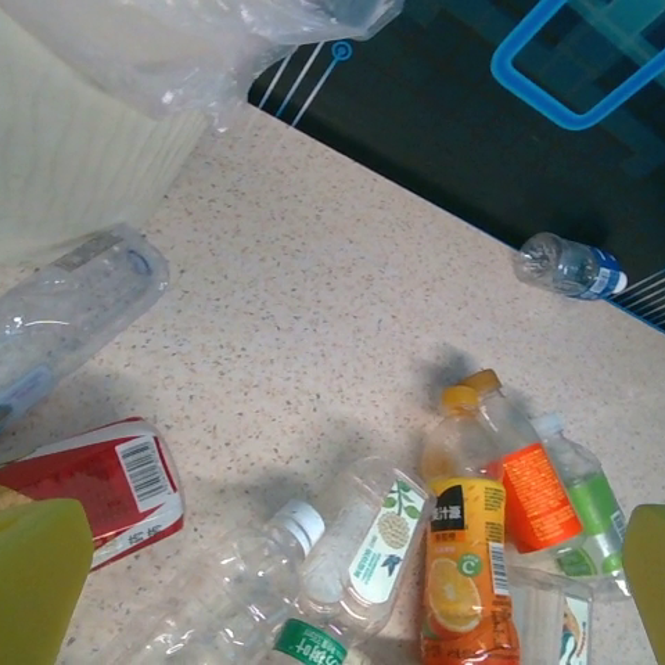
If the robot exchanged the positions of the white cap @ (297,516) and the orange juice bottle @ (468,629), would the white cap @ (297,516) appear on the right or left of the orange juice bottle @ (468,629)? Format: JSON
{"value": "right"}
If the orange juice bottle @ (468,629) is struck on the side facing toward the white cap @ (297,516), which way does it get knocked from the camera's view, left or right? Format: JSON
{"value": "right"}
